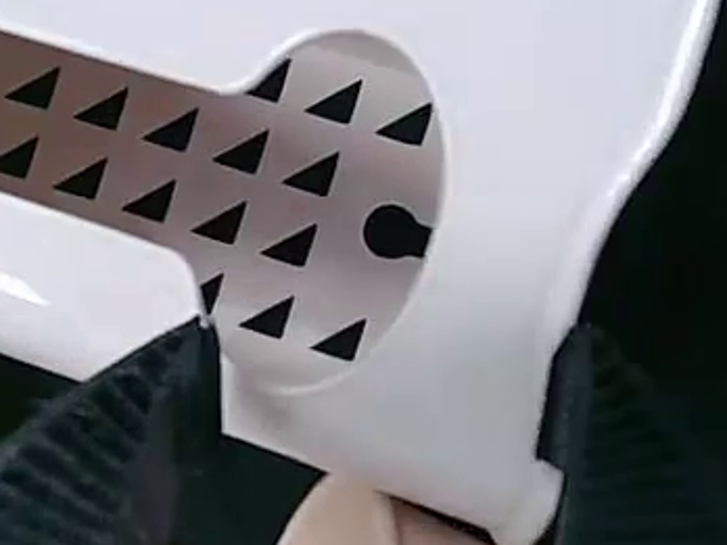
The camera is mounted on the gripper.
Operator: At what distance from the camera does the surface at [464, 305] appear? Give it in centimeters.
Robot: about 13.9 centimeters
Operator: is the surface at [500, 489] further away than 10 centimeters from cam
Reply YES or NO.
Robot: YES
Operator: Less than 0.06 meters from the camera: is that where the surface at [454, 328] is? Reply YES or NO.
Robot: NO
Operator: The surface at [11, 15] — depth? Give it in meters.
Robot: about 0.139 meters
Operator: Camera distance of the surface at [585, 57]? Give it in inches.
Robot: about 5.3 inches
